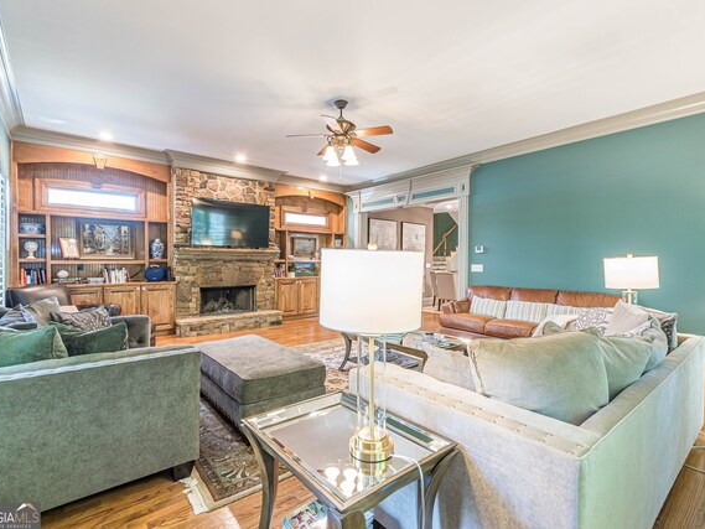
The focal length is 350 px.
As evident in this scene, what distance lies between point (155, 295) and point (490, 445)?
5490 mm

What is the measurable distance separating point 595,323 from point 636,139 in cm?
232

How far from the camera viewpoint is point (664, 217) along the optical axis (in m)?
3.76

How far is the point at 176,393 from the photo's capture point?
1868 mm

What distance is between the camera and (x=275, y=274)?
692 cm

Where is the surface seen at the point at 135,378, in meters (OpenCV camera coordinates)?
(-1.05, 0.55, 1.74)

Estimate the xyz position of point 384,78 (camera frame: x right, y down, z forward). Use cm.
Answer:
(29, -166, 314)

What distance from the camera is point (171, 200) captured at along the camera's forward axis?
5768mm

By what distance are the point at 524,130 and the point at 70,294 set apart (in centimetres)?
599

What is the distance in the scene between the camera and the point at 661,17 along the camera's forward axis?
7.63 ft

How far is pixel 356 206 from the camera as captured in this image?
7745mm

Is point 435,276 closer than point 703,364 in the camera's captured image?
No

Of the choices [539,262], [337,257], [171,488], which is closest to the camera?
[337,257]

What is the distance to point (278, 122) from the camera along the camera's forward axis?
4.18 meters

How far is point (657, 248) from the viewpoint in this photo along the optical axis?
3820 millimetres

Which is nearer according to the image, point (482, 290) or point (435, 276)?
point (482, 290)

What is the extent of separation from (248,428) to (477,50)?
9.70 ft

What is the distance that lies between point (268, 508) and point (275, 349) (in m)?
1.65

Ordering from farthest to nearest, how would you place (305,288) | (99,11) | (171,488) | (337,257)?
(305,288) > (99,11) > (171,488) > (337,257)

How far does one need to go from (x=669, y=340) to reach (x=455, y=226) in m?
9.00

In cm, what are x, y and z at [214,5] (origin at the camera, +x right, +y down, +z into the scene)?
(-88, -166, 229)

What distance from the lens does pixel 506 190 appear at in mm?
5154

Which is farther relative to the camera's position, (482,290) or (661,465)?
(482,290)
